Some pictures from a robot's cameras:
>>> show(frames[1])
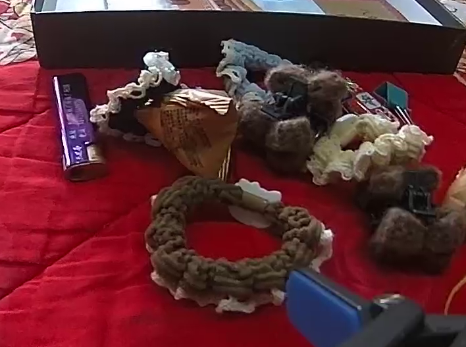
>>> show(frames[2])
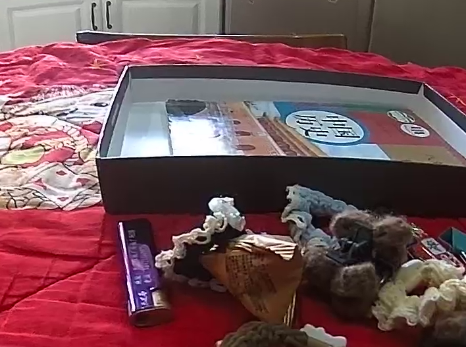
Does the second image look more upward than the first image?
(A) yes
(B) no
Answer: A
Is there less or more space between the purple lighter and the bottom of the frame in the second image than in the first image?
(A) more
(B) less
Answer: B
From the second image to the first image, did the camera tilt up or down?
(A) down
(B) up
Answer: A
